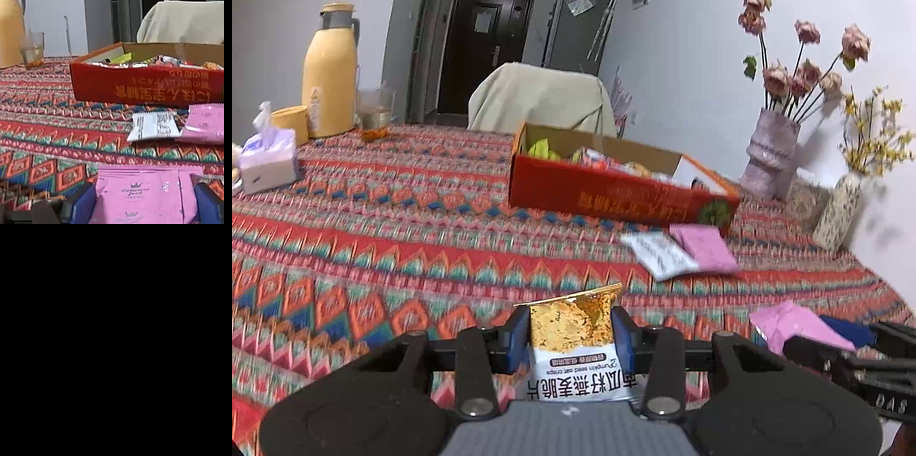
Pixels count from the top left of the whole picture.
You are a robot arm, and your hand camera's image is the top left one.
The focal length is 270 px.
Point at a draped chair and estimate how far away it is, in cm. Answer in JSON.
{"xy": [195, 22], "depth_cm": 123.3}
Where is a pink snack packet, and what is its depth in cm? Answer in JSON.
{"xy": [144, 210], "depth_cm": 12.4}
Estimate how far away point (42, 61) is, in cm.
75.4
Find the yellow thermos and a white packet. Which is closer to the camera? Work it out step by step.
Yellow thermos: at (6, 23), depth ≈ 75.5 cm
White packet: at (153, 127), depth ≈ 33.2 cm
Comparison: 33.2 < 75.5
Closer: white packet
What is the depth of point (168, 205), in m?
0.13
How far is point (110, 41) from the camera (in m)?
3.54
